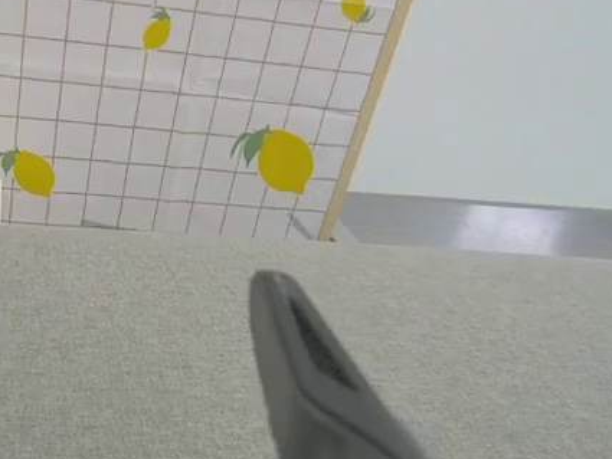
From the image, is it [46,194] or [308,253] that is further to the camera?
[46,194]

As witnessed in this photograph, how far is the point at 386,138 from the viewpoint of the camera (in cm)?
121.4

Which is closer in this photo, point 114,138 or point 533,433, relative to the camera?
point 533,433

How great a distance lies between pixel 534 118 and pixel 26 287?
109.8 cm

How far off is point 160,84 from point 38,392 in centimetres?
65.5

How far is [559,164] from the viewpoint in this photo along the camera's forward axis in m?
1.362

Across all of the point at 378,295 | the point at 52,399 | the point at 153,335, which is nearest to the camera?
the point at 52,399

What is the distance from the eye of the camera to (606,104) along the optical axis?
4.345 ft

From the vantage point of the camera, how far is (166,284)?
36.3 cm

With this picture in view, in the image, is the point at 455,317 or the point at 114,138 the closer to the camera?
the point at 455,317

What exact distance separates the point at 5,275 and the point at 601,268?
1.301 ft

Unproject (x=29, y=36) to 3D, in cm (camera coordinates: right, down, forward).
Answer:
(-31.4, -22.9, 77.9)

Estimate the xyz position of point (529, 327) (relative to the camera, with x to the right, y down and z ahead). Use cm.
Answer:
(11.3, 5.2, 42.3)

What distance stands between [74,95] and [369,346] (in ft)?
1.986

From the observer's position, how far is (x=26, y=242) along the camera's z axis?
1.201 feet

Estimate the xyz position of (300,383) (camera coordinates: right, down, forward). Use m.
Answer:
(-0.001, 0.022, 0.105)

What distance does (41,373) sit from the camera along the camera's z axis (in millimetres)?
274

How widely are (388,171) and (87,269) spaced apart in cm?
93.2

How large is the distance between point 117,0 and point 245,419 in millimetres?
644

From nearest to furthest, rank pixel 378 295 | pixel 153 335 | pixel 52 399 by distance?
1. pixel 52 399
2. pixel 153 335
3. pixel 378 295

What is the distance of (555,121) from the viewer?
130.8 cm

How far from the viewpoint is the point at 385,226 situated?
51.57 inches

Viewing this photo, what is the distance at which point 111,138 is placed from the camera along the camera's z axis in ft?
2.890
